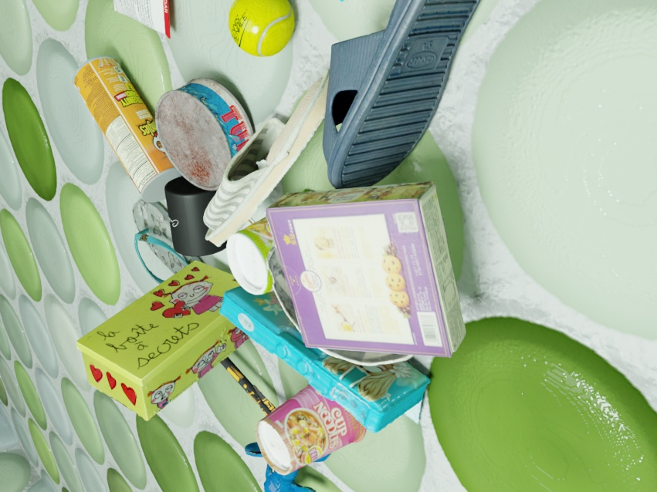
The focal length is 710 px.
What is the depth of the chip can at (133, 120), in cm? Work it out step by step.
Opposite edges: (84, 63), (164, 199)
True size parallel to the image plane: about 22.5 cm
Size in pixels = sqrt((164 - 84)^2 + (199 - 63)^2) = 158 px
Distance = focal length * true size / size in pixels = 710 * 22.5 / 158 = 101.1 cm
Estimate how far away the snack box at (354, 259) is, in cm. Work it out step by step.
Opposite edges: (280, 266), (452, 266)
True size parallel to the image plane: about 14.8 cm
Size in pixels = 452 - 280 = 172 px
Distance = focal length * true size / size in pixels = 710 * 14.8 / 172 = 61.1 cm
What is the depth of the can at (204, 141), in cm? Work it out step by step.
Opposite edges: (225, 87), (173, 166)
True size parallel to the image plane: about 11.5 cm
Size in pixels = sqrt((225 - 173)^2 + (166 - 87)^2) = 95 px
Distance = focal length * true size / size in pixels = 710 * 11.5 / 95 = 85.9 cm
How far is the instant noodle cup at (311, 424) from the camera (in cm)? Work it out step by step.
Opposite edges: (262, 456), (351, 415)
True size parallel to the image plane: about 12.0 cm
Size in pixels = sqrt((351 - 262)^2 + (456 - 415)^2) = 98 px
Distance = focal length * true size / size in pixels = 710 * 12.0 / 98 = 86.9 cm
